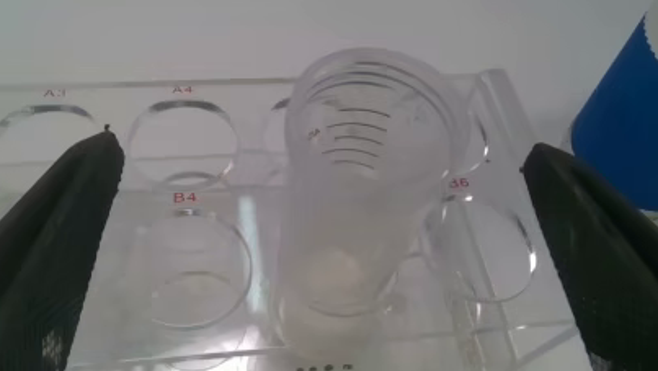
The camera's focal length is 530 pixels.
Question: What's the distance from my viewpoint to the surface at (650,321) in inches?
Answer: 3.3 in

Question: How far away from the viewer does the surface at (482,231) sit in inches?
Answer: 8.7 in

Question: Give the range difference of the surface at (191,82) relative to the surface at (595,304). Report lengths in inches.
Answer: 2.1 in

